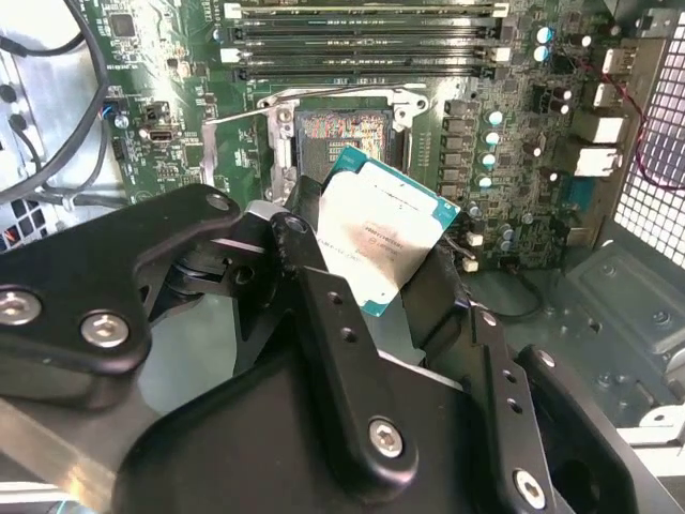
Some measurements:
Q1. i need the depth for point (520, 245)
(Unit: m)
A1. roughly 0.310 meters

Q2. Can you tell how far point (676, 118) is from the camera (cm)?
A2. roughly 21.1 centimeters

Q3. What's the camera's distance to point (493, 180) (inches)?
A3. roughly 11.2 inches

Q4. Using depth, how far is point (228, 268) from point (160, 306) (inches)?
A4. roughly 0.7 inches

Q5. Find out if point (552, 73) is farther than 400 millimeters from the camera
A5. nope

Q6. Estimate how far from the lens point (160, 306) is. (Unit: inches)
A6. roughly 3.9 inches

